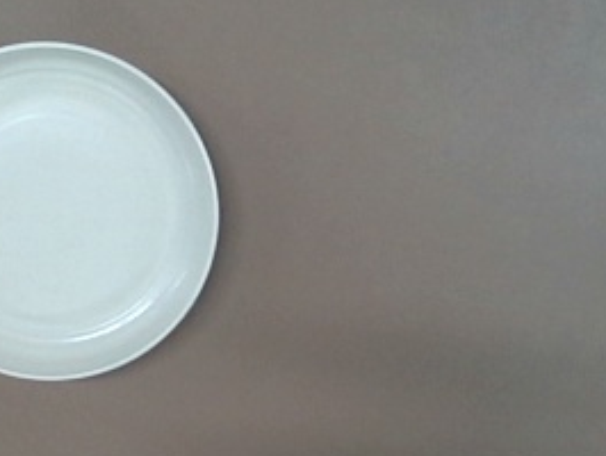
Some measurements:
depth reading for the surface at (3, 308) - 520 mm
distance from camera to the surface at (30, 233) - 517 mm
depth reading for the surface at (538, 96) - 564 mm
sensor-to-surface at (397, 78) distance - 547 mm
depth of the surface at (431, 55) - 548 mm
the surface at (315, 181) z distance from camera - 548 mm
